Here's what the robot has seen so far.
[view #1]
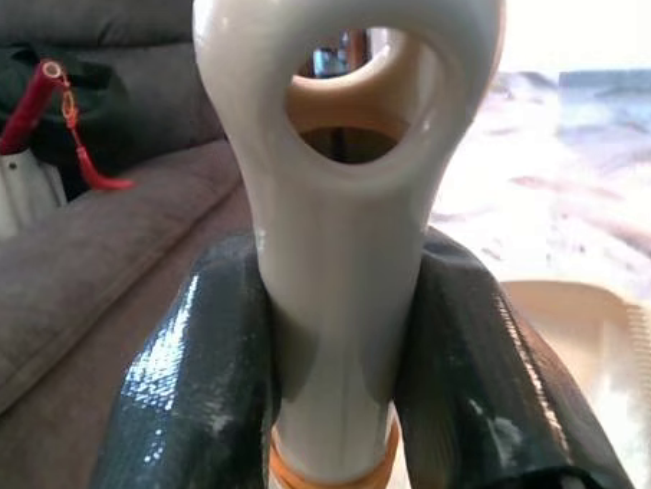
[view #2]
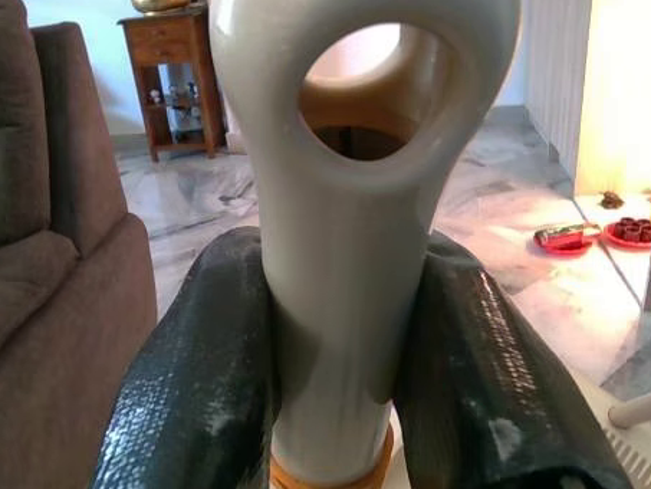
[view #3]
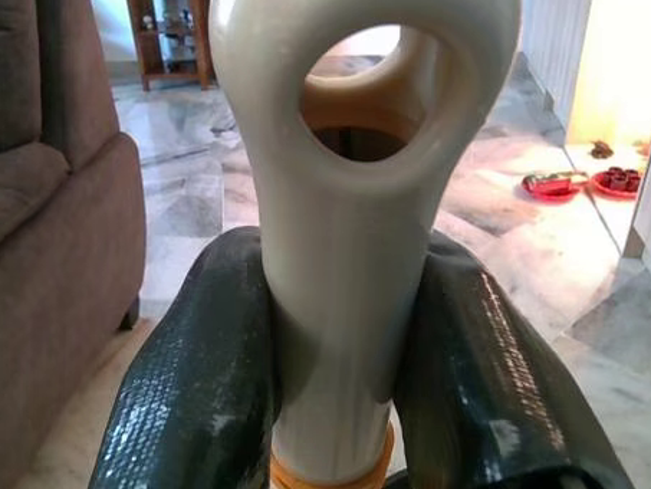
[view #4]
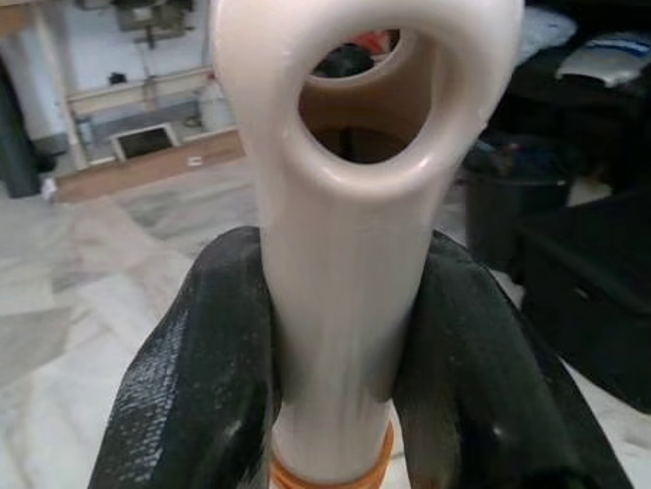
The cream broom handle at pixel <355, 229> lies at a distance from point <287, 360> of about 3 centimeters.
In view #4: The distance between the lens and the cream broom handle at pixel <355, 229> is 6 centimeters.
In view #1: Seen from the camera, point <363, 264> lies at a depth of 7 centimeters.
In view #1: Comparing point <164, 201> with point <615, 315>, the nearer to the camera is point <615, 315>.
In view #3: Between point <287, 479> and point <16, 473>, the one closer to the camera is point <287, 479>.
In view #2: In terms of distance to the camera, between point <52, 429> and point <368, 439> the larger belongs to point <52, 429>.
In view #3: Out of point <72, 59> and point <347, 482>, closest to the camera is point <347, 482>.
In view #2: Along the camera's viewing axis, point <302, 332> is 8 centimeters out.
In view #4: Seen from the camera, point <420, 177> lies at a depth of 6 centimeters.
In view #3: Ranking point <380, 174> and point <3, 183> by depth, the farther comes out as point <3, 183>.
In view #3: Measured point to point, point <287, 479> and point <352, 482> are 1 centimeter apart.
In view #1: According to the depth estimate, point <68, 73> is 95 centimeters from the camera.
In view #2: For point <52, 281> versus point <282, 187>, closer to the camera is point <282, 187>.
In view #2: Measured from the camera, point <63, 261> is 90 centimeters away.
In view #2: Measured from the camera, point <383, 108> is 7 centimeters away.
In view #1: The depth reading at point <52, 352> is 68 centimeters.
